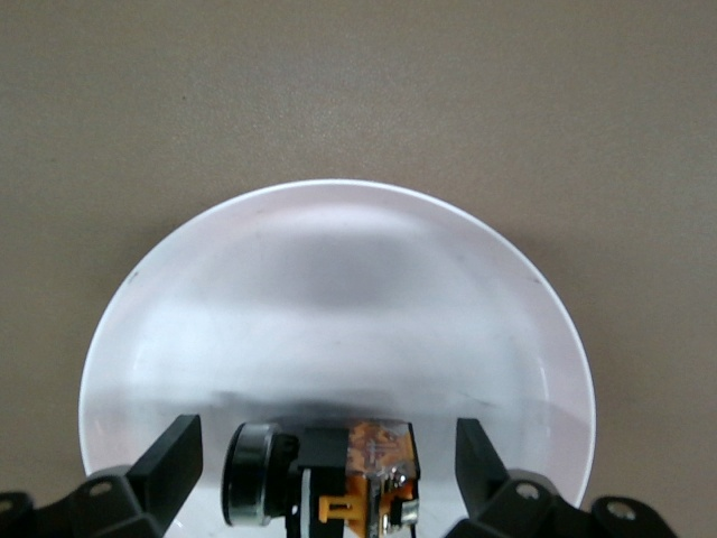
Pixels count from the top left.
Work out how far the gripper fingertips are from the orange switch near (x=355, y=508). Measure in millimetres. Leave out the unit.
35
